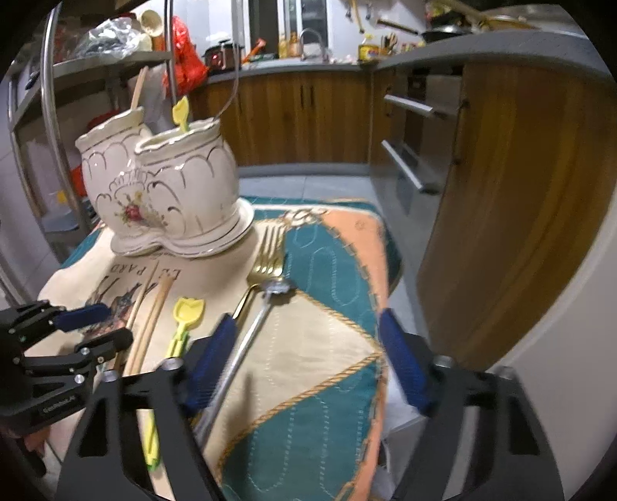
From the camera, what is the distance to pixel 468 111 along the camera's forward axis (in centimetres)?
32.7

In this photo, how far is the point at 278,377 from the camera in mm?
128

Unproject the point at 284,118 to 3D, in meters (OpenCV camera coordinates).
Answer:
(-0.159, -0.864, 1.333)

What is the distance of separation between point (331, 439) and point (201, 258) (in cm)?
19.1

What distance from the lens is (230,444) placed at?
3.74 inches

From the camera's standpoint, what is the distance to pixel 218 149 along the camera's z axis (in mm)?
167

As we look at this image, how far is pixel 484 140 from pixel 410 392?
0.439 metres

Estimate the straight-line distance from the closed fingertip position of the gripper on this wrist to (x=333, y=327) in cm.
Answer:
3.2

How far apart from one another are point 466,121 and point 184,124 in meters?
0.485

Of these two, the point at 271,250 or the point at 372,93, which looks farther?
the point at 372,93

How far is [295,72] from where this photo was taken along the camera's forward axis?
44.18 inches

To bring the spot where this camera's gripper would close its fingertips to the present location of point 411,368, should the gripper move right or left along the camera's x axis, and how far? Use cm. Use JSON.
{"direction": "right", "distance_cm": 3.5}

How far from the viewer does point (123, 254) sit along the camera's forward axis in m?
0.199

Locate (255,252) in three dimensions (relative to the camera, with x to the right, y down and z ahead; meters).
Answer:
(-0.050, -0.002, 0.221)

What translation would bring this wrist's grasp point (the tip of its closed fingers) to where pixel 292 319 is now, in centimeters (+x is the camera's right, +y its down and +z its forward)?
(-1.3, 0.9, 3.2)

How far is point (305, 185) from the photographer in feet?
4.899

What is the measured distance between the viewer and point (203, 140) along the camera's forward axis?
15.1cm

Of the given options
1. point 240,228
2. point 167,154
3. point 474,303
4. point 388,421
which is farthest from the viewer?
point 388,421

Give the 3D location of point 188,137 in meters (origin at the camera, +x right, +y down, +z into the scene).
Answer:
(-0.086, -0.084, 0.140)

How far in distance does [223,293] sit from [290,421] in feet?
0.372

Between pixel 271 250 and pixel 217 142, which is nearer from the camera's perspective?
pixel 217 142

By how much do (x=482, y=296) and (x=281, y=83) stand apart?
1.477 m

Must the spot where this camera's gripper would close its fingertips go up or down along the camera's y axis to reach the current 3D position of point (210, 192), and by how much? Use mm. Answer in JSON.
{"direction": "up", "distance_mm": 85}

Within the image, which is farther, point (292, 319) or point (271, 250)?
point (271, 250)

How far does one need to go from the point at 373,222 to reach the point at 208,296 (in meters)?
0.183

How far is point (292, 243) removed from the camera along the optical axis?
22.7cm

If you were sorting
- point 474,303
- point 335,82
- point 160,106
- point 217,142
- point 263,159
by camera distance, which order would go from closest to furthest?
point 217,142 → point 474,303 → point 160,106 → point 335,82 → point 263,159
